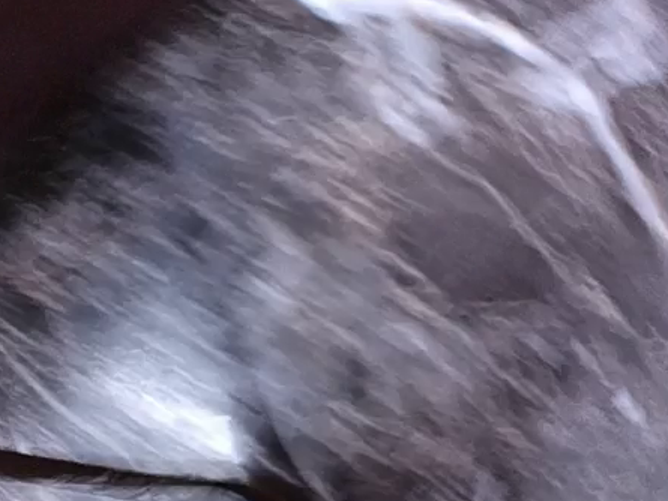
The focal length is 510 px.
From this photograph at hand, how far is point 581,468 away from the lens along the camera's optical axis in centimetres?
8.5

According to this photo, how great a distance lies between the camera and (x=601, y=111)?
0.08m

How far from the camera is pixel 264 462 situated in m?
0.09

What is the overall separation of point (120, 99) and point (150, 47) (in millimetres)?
12

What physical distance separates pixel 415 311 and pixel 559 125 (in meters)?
0.04

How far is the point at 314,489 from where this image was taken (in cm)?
9.1

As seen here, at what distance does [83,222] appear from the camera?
0.09 metres

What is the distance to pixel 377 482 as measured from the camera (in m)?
0.09

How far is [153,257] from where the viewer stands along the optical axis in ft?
0.30

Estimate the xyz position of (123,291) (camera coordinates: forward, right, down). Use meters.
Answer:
(0.093, -0.040, 0.008)

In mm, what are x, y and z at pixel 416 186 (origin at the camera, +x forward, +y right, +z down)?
(85, 14, -11)

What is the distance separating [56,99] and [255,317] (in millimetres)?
61

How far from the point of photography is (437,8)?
8.3 centimetres

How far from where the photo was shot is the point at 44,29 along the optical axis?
0.291 ft

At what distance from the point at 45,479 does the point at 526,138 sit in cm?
12.5

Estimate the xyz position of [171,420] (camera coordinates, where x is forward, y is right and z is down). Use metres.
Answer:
(0.094, -0.032, 0.033)

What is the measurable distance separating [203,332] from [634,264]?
0.08 meters

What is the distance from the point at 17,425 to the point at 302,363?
72 millimetres
